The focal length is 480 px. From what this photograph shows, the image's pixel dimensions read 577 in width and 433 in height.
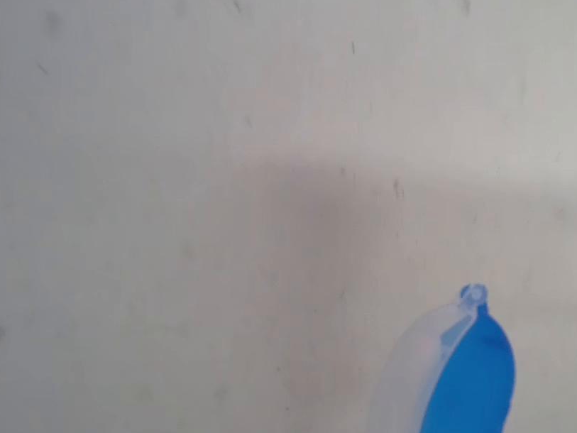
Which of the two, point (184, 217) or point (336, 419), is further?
point (184, 217)

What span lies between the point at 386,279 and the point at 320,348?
30 millimetres

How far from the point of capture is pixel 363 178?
0.159 metres

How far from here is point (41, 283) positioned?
164 millimetres

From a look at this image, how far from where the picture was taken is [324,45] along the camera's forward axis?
0.566 feet

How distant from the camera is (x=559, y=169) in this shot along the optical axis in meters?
0.151

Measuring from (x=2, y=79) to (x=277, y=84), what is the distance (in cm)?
8.7

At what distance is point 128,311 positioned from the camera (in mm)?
158

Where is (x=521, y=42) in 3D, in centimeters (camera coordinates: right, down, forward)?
(8.3, -5.7, 16.4)

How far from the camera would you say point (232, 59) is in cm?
17.5

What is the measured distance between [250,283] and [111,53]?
8.5 cm

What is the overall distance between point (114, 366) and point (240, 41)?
10.7cm

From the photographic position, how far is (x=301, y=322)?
0.150m

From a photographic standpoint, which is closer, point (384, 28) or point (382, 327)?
point (382, 327)

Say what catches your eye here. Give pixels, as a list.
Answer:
- blue toothbrush (458, 428)

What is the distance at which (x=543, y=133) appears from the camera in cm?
15.5

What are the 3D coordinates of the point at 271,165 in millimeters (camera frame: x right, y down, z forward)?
(-4, -15, 164)
